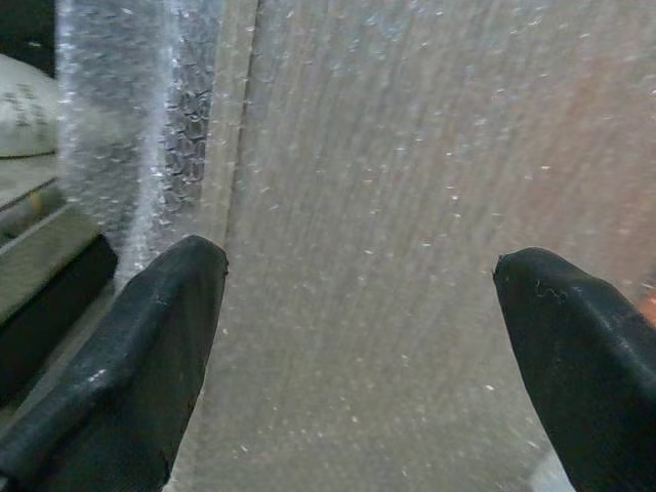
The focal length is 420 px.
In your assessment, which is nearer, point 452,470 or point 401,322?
point 401,322

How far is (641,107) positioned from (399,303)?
0.127 meters

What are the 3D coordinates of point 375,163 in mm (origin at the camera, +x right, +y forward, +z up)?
(19, 171, 31)

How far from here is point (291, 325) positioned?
20.9 centimetres

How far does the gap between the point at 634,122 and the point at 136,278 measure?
190 mm

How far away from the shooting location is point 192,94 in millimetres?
166

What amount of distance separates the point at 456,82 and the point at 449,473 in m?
0.236

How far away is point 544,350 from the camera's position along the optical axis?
0.080 m

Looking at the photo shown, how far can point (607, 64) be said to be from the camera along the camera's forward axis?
0.157 m

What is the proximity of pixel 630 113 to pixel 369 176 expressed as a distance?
0.106 meters

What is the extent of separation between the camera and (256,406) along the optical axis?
23.7 centimetres

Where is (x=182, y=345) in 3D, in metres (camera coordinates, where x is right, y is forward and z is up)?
(-0.025, 0.072, -0.018)

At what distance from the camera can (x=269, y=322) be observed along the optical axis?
20.8 cm

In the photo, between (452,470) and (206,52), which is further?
(452,470)

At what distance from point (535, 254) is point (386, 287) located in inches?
4.38

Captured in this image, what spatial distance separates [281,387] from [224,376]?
3.1cm

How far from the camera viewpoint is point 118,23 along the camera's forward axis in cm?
19.5

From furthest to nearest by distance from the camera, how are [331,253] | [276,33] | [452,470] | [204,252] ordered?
[452,470] → [331,253] → [276,33] → [204,252]

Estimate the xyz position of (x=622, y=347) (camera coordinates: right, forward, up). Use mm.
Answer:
(43, 61, -16)

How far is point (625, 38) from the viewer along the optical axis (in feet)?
0.503

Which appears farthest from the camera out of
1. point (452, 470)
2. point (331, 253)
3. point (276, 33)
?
point (452, 470)

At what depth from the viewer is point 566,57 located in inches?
6.11
